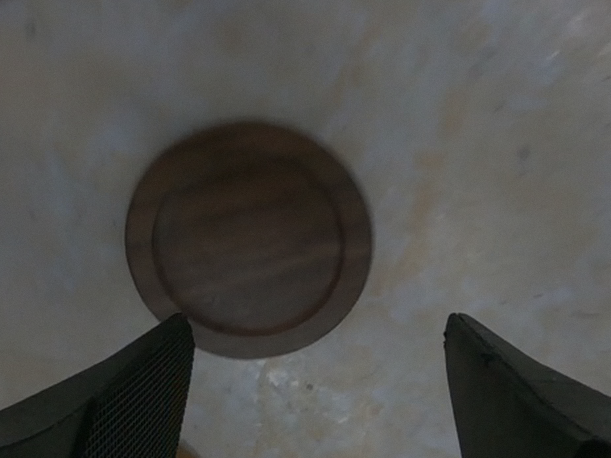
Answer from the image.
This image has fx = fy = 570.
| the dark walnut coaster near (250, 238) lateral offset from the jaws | 25 millimeters left. |
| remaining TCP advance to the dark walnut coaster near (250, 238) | 57 millimeters. |
